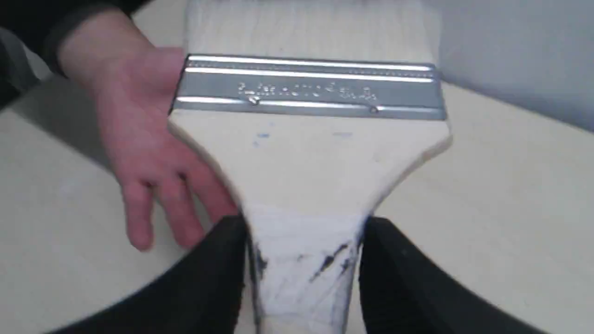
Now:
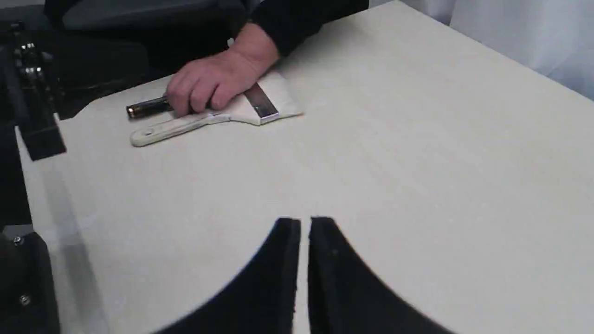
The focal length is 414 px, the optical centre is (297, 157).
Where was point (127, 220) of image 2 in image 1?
out of view
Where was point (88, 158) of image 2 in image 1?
out of view
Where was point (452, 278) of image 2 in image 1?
out of view
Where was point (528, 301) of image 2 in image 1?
out of view
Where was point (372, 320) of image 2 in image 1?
on the gripper
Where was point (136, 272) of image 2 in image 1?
out of view
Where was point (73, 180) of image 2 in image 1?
out of view
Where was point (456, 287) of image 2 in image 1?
out of view
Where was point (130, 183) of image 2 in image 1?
out of view
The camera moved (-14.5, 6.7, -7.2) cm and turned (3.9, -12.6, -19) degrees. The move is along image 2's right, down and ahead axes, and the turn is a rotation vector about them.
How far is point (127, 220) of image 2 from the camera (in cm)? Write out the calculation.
In image 1: out of view, so can't triangulate
Depth ~ 46.3 cm
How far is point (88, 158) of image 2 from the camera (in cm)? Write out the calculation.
In image 1: out of view, so can't triangulate
Depth ~ 53.9 cm
